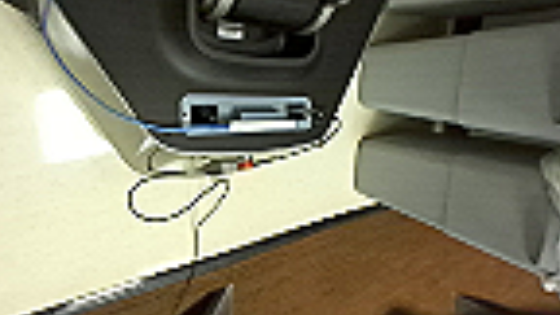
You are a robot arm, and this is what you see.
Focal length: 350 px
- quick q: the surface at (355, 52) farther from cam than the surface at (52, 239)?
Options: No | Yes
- No
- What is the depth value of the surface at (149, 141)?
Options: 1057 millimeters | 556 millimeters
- 556 millimeters
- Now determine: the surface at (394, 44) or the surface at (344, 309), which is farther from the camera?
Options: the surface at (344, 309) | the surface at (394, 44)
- the surface at (344, 309)
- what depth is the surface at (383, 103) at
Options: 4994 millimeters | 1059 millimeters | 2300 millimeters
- 1059 millimeters
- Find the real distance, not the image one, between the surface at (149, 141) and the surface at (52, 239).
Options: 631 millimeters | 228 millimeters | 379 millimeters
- 379 millimeters
